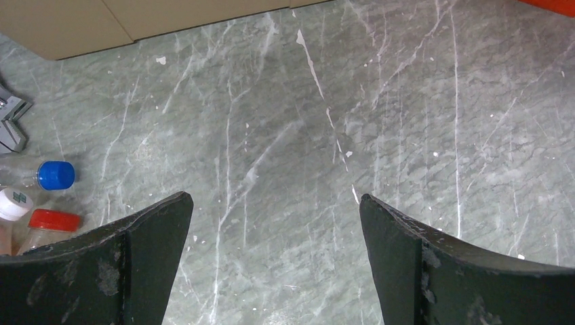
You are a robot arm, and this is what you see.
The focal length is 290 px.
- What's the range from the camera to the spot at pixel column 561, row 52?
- 16.0 inches.
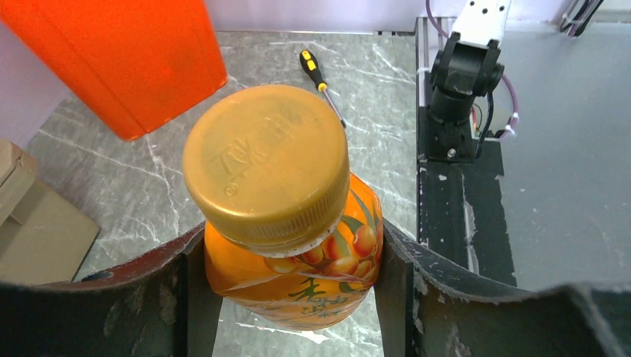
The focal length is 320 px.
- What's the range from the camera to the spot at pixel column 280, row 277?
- 3.8 inches.
